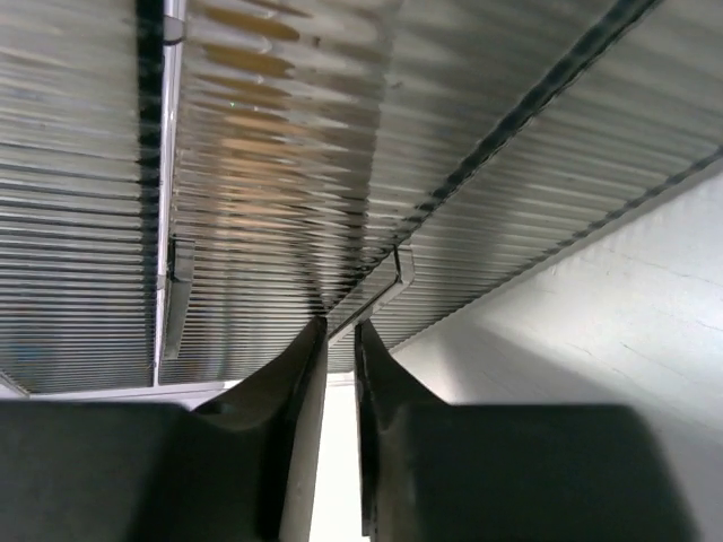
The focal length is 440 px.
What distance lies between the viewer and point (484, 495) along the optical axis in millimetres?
30

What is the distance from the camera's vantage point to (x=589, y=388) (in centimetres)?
11.7

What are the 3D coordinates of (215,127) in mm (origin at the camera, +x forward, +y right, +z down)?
(71, -24, -24)

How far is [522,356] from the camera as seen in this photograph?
139mm

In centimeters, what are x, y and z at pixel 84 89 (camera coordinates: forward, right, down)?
(6.1, -3.9, -2.6)

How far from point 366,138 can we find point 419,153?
0.01 m

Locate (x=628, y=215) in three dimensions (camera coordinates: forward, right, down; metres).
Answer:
(0.110, 0.067, -0.016)

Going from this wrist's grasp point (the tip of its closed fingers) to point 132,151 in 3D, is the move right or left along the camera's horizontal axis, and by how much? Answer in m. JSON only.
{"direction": "left", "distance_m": 0.032}

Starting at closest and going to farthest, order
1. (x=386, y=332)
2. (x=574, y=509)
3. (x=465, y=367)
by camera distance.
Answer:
(x=574, y=509) → (x=465, y=367) → (x=386, y=332)

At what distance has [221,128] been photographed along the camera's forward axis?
7.1 cm

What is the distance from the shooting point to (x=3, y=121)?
6.5 cm

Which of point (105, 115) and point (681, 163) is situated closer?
point (105, 115)

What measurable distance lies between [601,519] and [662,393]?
0.292 ft

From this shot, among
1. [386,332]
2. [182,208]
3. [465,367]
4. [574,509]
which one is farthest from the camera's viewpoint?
[386,332]

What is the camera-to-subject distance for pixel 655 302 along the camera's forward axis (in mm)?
101

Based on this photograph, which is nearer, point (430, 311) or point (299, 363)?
point (299, 363)

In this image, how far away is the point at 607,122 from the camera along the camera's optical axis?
0.08m

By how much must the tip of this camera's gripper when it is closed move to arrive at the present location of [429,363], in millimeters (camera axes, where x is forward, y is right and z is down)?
(38, 35, 20)

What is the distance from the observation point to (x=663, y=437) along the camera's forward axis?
0.327 feet

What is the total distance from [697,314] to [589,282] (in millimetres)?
28

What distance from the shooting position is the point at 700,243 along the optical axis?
9.3cm

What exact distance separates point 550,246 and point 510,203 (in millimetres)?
30

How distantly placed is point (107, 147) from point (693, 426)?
127 mm

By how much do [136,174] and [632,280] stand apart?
112 millimetres

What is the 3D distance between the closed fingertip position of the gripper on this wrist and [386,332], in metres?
0.05

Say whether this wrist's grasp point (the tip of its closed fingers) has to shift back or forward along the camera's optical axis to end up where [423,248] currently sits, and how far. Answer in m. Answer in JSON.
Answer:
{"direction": "back", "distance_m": 0.027}

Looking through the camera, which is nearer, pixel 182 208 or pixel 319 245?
pixel 182 208
